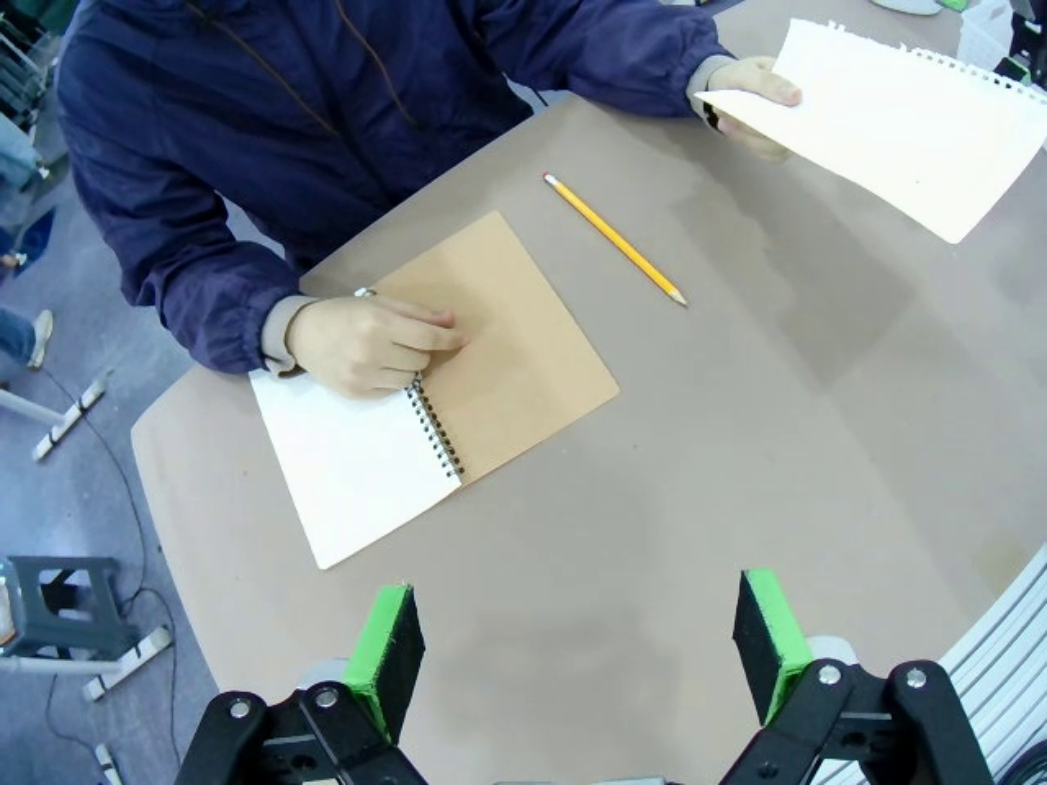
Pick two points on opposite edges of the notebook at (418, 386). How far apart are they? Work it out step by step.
True size ≈ 28.1 cm
Edge pixels: (281, 470), (559, 300)
Apparent size = sqrt((559 - 281)^2 + (470 - 300)^2) = 326 px
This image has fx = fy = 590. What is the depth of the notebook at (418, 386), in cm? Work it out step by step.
Depth = focal length * true size / apparent size = 590 * 28.1 / 326 = 50.9 cm
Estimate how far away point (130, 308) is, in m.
1.875
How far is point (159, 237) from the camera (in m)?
0.476
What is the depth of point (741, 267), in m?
0.448
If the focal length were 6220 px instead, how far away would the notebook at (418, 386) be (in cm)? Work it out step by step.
Depth = focal length * true size / apparent size = 6220 * 28.1 / 326 = 536.1 cm
